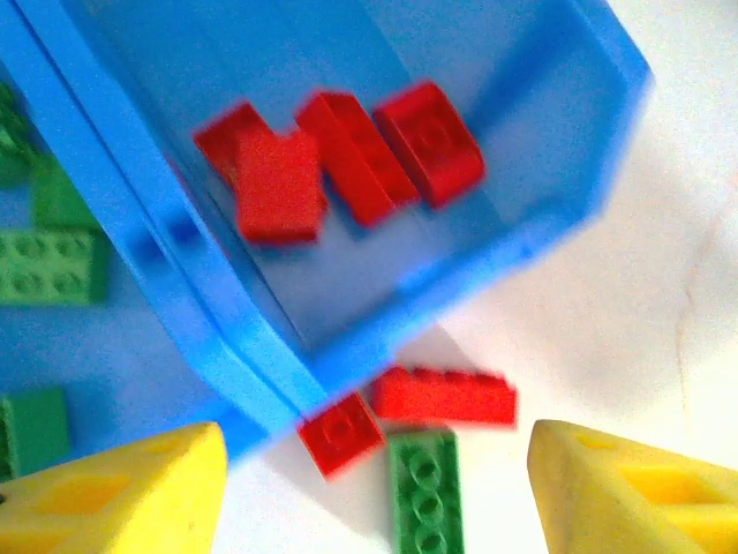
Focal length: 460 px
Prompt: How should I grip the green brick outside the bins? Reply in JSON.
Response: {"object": "green brick", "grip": "close the fingers on its two long sides", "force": "light but firm", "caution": "avoid bumping the red bricks beside it"}

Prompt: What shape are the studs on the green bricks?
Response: The studs are round.

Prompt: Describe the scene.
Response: Blue containers hold toy bricks, with red ones in one section and green ones in another. A few more bricks lie on the pale surface outside. Yellow gripper fingers show at the bottom corners, and the picture is somewhat blurry.

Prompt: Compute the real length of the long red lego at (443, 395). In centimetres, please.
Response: I'd guess 6.7 cm.

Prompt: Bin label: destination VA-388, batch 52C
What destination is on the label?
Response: The destination on the label is VA-388.

